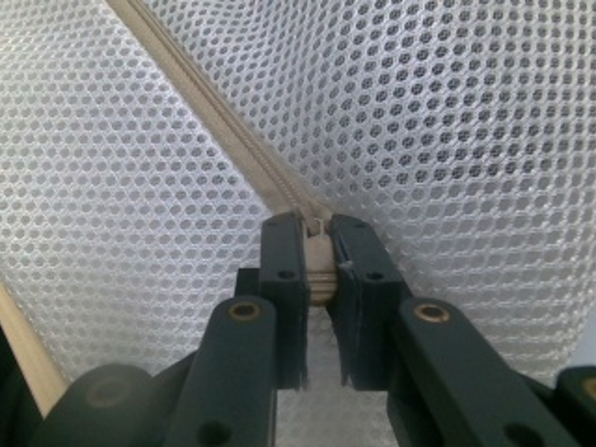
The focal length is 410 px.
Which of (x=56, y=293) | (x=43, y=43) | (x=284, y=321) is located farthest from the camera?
(x=43, y=43)

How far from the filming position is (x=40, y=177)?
0.379 feet

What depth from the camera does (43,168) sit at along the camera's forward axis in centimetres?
11.6

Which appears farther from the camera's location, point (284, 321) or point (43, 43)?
point (43, 43)

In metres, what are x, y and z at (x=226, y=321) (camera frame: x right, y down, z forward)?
(-0.012, 0.016, 0.065)

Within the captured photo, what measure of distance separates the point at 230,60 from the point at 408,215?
0.078m

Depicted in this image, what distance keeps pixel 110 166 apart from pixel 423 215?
0.085 m

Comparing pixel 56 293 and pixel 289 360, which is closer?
pixel 289 360

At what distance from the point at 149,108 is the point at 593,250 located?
11.7 cm

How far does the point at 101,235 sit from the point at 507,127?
103mm

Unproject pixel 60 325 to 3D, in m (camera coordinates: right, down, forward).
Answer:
(-0.063, 0.027, 0.104)

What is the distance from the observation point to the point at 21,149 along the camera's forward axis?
0.393 ft

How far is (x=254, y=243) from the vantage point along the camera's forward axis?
0.339ft

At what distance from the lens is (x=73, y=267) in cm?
10.5

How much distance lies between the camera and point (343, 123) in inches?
3.99

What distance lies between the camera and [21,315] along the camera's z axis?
0.107m

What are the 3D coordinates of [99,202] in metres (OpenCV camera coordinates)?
(-0.055, -0.006, 0.110)

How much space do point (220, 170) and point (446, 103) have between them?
0.189 ft

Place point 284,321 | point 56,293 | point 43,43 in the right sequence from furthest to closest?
point 43,43
point 56,293
point 284,321

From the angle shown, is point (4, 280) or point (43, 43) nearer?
point (4, 280)

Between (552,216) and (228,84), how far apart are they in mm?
95

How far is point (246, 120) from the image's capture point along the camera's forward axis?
0.119 m

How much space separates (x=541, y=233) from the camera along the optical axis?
0.090 m
